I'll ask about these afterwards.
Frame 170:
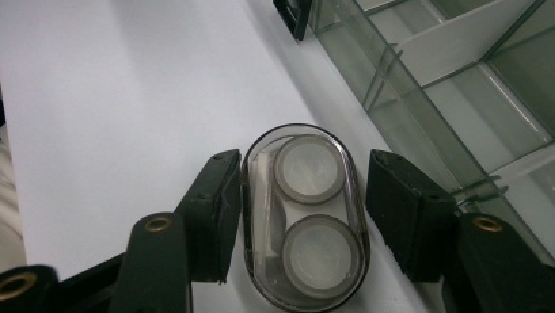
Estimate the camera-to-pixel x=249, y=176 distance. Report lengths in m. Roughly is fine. Around 0.09 meters.
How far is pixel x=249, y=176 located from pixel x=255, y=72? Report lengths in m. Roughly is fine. Around 0.07 meters.
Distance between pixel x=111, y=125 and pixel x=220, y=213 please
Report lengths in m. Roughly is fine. Around 0.09 meters.
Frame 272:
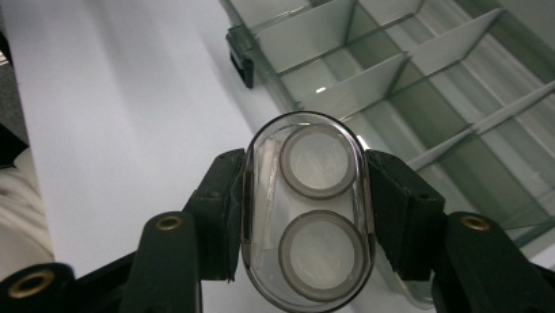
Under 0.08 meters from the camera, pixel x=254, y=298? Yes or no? No.
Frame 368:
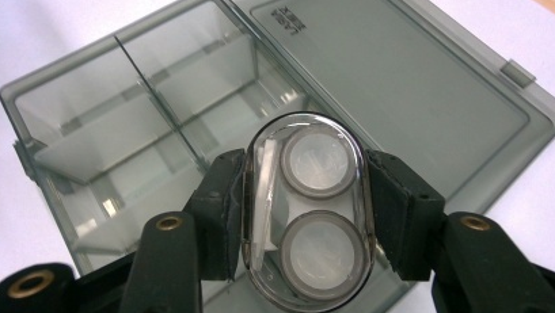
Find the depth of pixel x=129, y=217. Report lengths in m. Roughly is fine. Around 0.13 meters.
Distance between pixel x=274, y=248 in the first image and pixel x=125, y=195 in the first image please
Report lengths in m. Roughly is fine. Around 0.07 meters.
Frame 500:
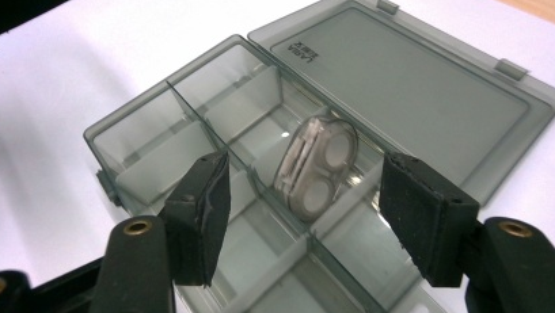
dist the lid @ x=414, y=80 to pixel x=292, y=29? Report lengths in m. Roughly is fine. Around 0.11 meters.
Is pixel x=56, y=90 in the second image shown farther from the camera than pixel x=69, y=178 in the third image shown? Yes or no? Yes.
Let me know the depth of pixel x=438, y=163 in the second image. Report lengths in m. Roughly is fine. Around 0.16 meters.
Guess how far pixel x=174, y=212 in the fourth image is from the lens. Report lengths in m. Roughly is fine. Around 0.06 meters.
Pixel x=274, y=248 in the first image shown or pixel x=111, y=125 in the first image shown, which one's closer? Pixel x=274, y=248 in the first image shown.
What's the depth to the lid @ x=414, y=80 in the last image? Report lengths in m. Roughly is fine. Around 0.23 meters.
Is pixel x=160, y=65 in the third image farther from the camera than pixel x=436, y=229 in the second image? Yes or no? Yes.
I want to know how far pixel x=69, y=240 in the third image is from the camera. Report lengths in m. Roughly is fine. Around 0.13 meters.
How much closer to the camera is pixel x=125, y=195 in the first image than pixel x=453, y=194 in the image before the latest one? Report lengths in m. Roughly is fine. 0.05 meters.
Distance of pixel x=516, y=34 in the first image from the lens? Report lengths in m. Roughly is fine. Around 0.12 meters.
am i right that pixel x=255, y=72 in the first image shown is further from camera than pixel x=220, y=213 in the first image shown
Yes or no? Yes.
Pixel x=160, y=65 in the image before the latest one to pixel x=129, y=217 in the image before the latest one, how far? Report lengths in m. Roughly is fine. Around 0.11 meters.
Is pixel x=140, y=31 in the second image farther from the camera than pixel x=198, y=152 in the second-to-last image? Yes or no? Yes.
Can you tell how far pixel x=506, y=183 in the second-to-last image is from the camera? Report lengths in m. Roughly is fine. Around 0.17 meters.
